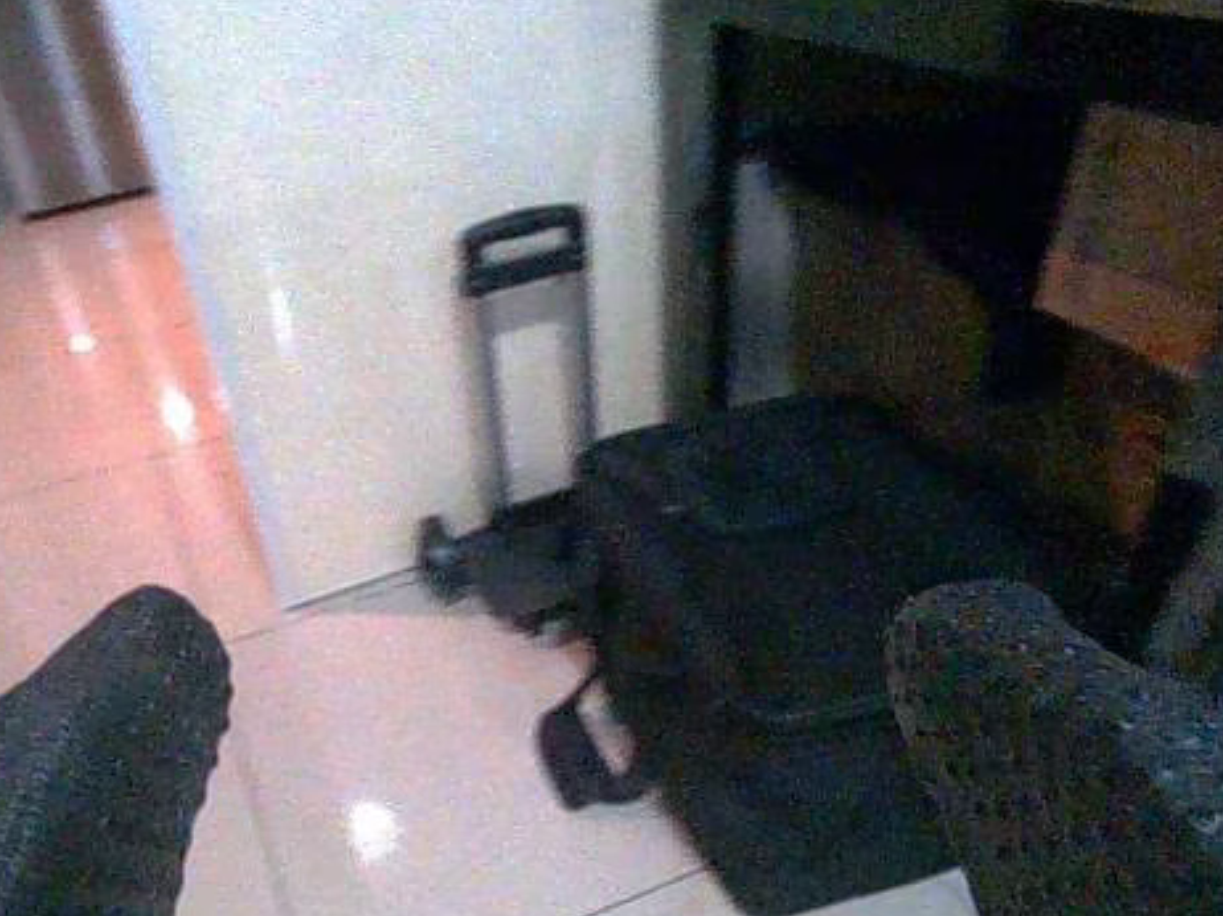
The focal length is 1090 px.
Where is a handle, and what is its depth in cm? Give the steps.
Location: (485, 276)
Edges: (463, 262), (584, 232)
Apparent span = √((584 − 463)² + (262 − 232)²) = 125 px
Real span ≈ 13.8 cm
Distance = focal length × real span / apparent span = 1090 × 13.8 / 125 = 120.3 cm
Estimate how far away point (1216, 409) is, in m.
0.684
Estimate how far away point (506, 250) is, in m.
1.169
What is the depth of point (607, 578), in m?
1.049
